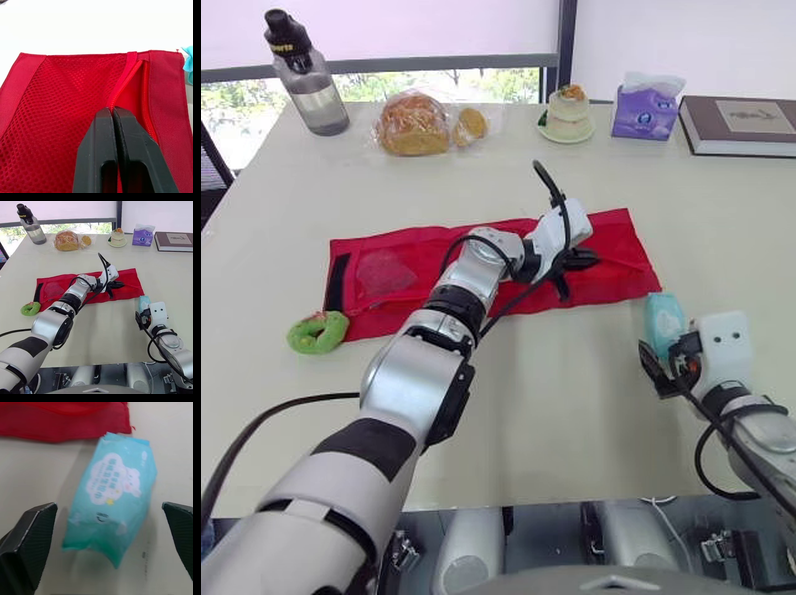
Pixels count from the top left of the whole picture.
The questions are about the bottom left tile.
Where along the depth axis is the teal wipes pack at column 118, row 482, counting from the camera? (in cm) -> Roughly 10.1 centimetres.
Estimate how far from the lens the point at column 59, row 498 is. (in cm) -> Somewhere near 11.7 centimetres.
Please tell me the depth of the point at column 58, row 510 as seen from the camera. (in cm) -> The point at column 58, row 510 sits about 11.1 centimetres away.
